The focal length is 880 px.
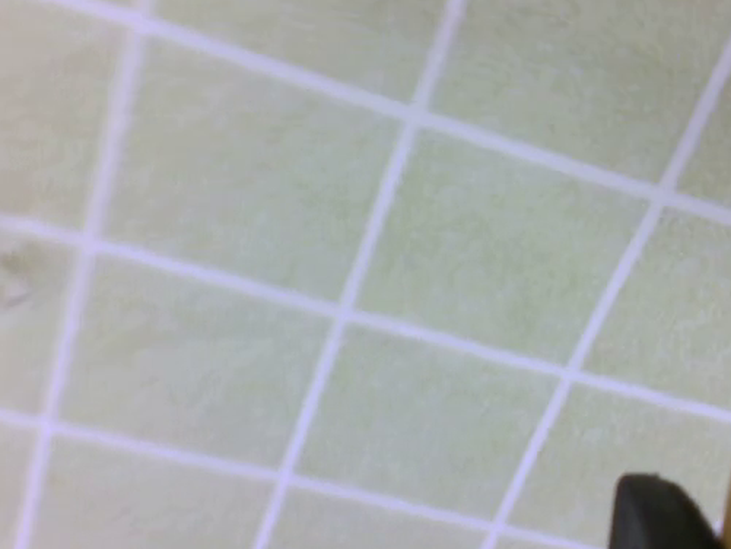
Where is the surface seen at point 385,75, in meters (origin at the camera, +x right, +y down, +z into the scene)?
(0.003, -0.032, 0.145)

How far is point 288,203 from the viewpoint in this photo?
153 mm

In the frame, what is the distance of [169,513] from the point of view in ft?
0.58

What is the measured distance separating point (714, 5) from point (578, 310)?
0.06 meters

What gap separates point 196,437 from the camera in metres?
0.17

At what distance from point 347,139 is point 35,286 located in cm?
6.0

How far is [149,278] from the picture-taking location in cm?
15.6

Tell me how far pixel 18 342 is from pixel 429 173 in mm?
79

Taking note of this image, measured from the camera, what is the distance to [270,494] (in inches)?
6.96

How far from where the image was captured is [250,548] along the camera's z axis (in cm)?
18.3

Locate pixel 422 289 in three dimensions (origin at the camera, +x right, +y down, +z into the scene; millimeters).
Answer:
(10, 3, 161)

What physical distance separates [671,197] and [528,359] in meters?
0.04

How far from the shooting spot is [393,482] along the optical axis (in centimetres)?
17.7

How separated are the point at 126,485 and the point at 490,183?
92mm

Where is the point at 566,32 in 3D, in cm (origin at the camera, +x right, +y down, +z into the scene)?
(3.3, -3.9, 14.5)

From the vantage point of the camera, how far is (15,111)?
0.474 ft

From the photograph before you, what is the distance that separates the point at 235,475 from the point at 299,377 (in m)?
0.03

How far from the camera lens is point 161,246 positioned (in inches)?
6.07
